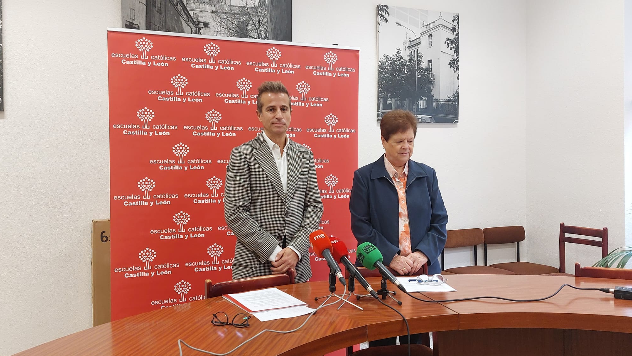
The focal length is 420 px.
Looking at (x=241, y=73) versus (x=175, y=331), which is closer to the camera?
(x=175, y=331)

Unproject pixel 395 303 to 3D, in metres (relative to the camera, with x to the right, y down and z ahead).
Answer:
(0.30, 0.48, 1.59)

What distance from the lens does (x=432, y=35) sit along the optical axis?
4.15 m

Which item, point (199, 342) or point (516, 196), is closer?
point (199, 342)

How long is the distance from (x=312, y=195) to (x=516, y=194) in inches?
119

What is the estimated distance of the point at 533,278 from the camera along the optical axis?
1.96m

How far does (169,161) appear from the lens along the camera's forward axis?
110 inches

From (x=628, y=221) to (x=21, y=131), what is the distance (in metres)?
4.83

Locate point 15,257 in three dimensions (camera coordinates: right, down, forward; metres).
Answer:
(-2.16, 0.57, 3.04)

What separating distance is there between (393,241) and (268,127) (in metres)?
0.94

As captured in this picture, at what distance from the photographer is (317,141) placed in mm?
3162

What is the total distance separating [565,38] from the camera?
4053mm

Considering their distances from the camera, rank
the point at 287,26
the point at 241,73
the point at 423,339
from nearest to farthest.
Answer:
1. the point at 423,339
2. the point at 241,73
3. the point at 287,26

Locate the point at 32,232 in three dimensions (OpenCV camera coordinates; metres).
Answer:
(-2.07, 0.40, 3.07)

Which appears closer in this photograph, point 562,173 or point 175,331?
point 175,331

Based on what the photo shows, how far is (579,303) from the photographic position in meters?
1.54

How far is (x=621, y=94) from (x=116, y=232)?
13.4 feet

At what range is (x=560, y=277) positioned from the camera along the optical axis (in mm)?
2014

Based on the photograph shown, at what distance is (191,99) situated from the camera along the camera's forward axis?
112 inches

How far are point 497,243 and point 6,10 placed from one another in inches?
186

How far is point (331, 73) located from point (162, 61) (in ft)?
3.92

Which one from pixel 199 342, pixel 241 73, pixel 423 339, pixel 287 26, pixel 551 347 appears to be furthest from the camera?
pixel 287 26

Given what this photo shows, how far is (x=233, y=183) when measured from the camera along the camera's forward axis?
231 cm
